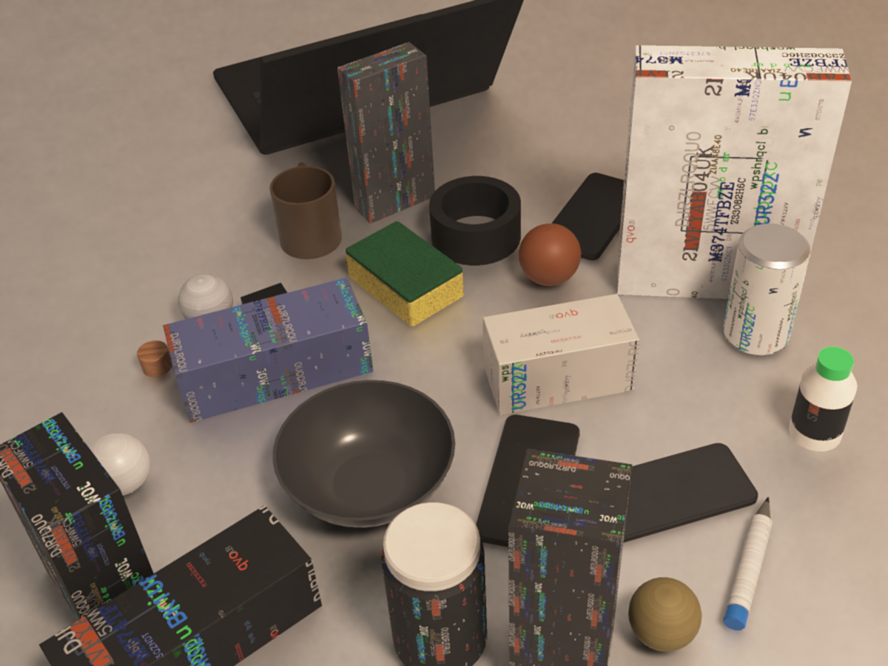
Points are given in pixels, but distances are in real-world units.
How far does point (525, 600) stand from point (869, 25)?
1.144m

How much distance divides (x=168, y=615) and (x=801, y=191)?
693mm

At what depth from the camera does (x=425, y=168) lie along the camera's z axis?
1285mm

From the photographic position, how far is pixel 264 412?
1.082 metres

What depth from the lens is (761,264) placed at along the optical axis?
40.44 inches

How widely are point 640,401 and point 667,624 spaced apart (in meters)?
0.278

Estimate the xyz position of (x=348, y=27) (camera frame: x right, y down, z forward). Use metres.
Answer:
(-0.141, -0.450, 1.629)

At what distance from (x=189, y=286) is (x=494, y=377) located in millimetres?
335

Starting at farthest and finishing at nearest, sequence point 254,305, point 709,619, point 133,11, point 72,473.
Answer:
1. point 133,11
2. point 254,305
3. point 709,619
4. point 72,473

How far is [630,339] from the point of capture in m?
1.033

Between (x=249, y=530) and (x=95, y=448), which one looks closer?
(x=249, y=530)

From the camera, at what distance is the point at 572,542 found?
71.8cm

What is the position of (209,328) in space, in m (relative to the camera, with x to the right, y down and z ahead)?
(-0.227, -0.005, 1.072)

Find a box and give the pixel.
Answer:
[565,559]

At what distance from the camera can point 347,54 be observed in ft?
4.139

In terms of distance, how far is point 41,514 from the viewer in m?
0.802

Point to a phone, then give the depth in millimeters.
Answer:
(685, 490), 981 millimeters

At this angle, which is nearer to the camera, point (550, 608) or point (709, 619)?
point (550, 608)

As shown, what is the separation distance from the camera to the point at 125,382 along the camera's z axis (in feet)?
3.675
